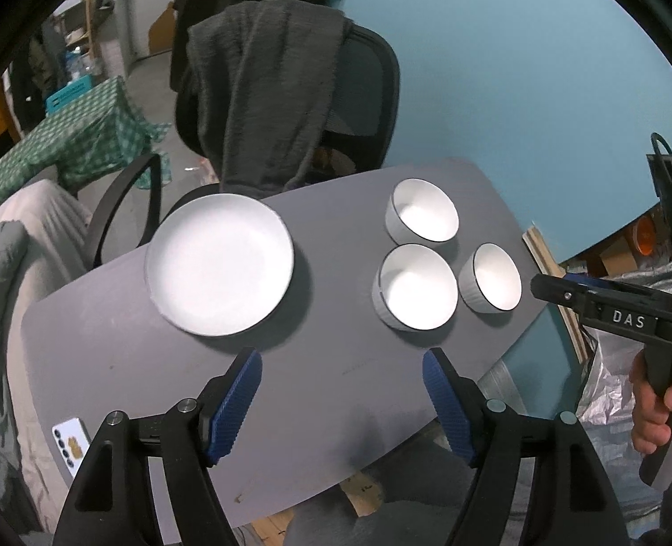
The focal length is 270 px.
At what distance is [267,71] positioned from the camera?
369mm

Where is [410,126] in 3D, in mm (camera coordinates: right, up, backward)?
(202, 405, -662)

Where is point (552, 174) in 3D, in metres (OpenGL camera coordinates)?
(0.420, 0.196, -0.386)

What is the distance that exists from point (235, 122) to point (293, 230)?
284 mm

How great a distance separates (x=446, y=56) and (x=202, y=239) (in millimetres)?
628

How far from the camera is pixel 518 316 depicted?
39.6 cm

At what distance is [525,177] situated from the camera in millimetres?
446

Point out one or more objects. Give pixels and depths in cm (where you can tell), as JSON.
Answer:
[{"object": "chair", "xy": [365, 90], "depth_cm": 40.1}, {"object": "dark cloth", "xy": [271, 90], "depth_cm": 40.0}, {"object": "phone", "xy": [71, 441]}]

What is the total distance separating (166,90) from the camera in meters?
1.300

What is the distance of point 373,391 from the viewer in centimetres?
29.8

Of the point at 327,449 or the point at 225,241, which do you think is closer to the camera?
the point at 327,449

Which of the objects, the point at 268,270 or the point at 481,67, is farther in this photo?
the point at 481,67

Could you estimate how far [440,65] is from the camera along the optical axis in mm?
470

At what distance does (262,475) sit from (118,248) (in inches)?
44.52

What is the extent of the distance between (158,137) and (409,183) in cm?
145.7

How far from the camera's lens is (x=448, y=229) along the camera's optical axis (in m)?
0.378

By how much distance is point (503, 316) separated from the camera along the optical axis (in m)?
0.387

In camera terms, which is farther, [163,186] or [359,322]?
[163,186]
